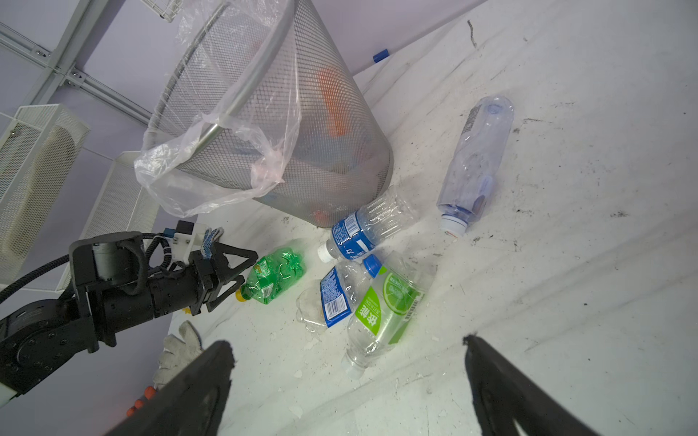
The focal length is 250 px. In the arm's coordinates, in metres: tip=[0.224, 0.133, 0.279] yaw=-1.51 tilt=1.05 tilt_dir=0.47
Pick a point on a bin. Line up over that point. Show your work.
Bin: pixel (302, 131)
Spot straight below the gripper: (469, 340)
Gap right in the image ~ -0.086 m
Gap up in the image ~ 0.187 m
Image right, in the arm's axes = (cos(yaw), sin(yaw)) = (cos(-1.51), sin(-1.51)) = (0.061, -0.998)
Image up, in the arm's axes = (-sin(yaw), cos(yaw)) = (0.998, 0.061)
Move = gap right * image right + gap up * image up = -0.086 * (0.061, -0.998) + 0.187 * (0.998, 0.061) = (0.181, 0.097) m
Target = tip + move = (0.224, 0.133) + (0.181, 0.097) = (0.405, 0.230) m
Distance to move = sqrt(0.181**2 + 0.097**2) = 0.205 m
Lined up before the move (within 0.02 m)? 0.205 >= 0.02, so no
